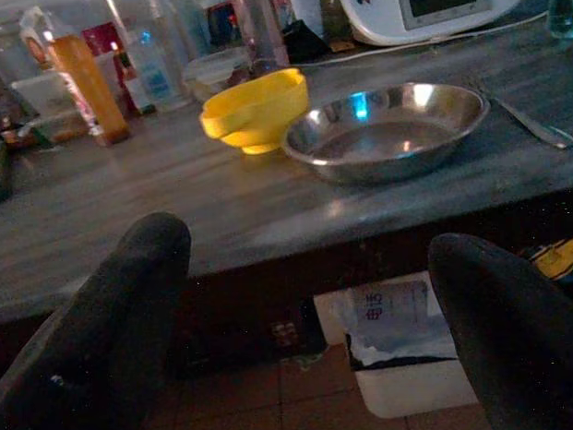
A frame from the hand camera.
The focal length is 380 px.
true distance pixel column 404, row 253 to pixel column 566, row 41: 0.380 m.
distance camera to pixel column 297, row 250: 0.243 m.
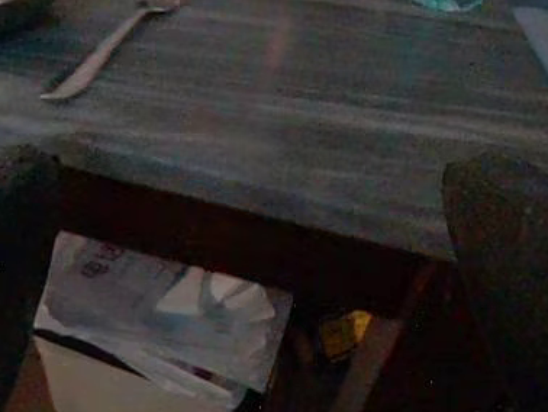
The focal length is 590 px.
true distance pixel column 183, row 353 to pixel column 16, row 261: 0.640 m.
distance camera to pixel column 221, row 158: 0.235 m.
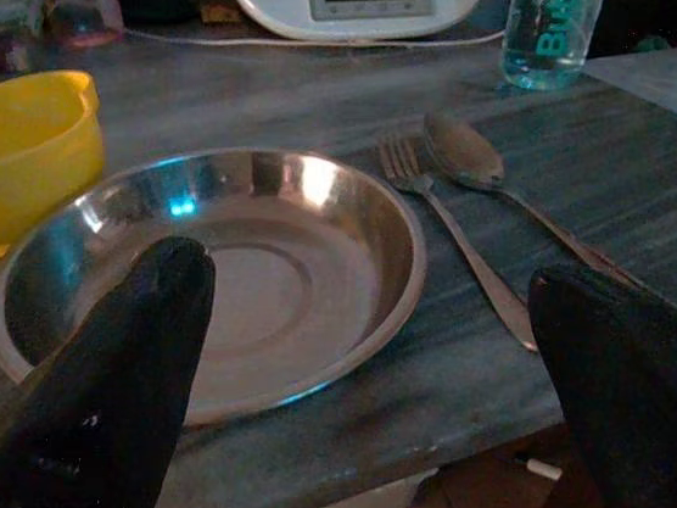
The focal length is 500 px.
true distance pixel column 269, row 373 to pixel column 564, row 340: 0.112 m.
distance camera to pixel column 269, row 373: 0.175 m.
